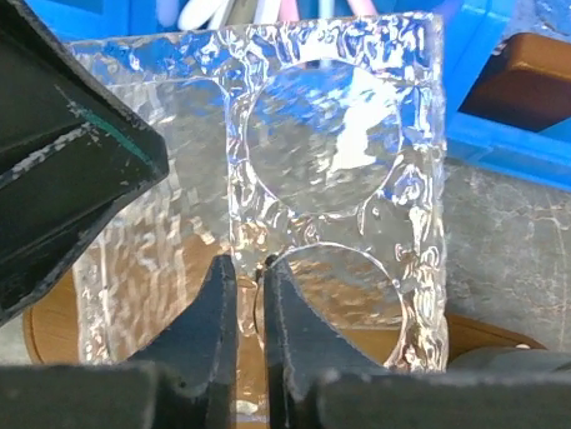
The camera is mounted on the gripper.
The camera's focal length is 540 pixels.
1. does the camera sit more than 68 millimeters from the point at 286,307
Yes
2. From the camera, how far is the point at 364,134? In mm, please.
Approx. 136 millimeters
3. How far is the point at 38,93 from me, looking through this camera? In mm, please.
Approx. 110 millimeters
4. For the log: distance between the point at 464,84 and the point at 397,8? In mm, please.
Approx. 104 millimeters
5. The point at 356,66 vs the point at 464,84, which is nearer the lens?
The point at 356,66
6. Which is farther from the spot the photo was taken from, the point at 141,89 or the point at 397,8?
The point at 397,8
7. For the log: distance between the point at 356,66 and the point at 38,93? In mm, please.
Approx. 75 millimeters
